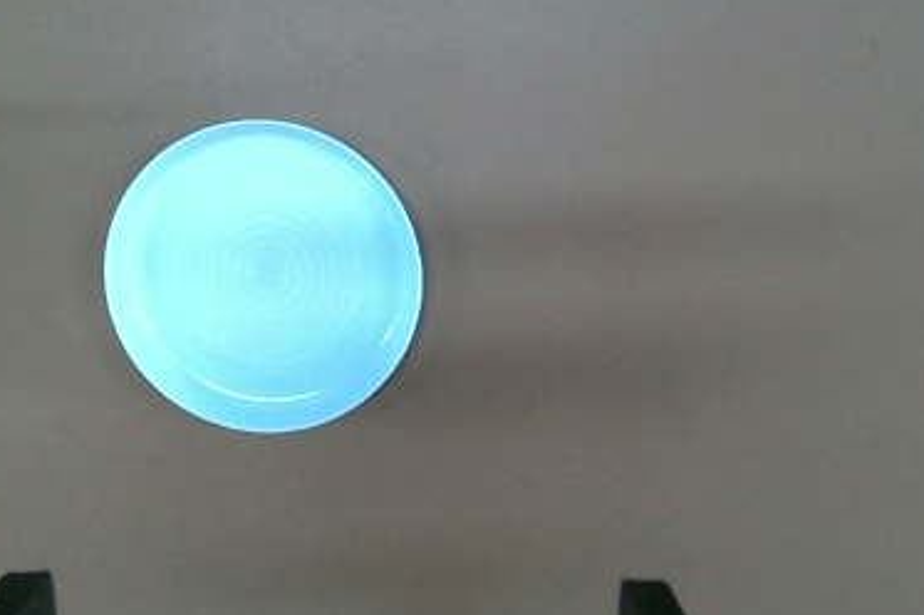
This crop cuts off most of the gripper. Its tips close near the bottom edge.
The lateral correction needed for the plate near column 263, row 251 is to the left.
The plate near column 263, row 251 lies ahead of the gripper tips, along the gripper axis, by 41.2 centimeters.
